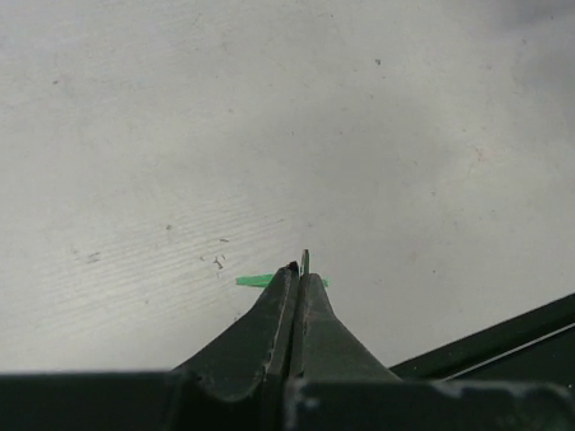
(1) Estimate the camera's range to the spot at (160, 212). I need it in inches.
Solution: 13.9 inches
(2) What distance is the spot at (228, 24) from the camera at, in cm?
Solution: 38.9 centimeters
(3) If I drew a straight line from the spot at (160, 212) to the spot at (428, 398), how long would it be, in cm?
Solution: 33.6 centimeters
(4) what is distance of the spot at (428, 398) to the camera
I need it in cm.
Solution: 3.2 centimeters
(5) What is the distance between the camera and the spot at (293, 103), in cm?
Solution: 38.0 centimeters
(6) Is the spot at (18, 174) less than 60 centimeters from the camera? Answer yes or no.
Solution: yes
